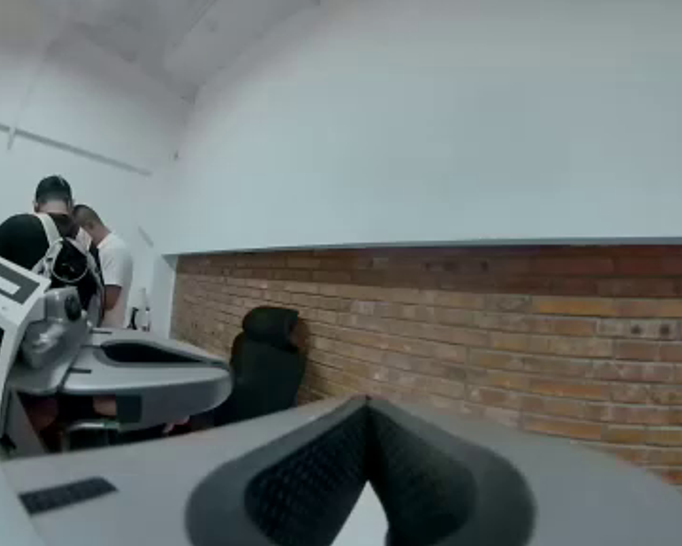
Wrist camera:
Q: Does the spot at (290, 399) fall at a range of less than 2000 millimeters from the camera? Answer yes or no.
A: yes
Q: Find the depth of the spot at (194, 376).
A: ~169 millimeters
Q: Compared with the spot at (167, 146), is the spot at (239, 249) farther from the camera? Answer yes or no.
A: no
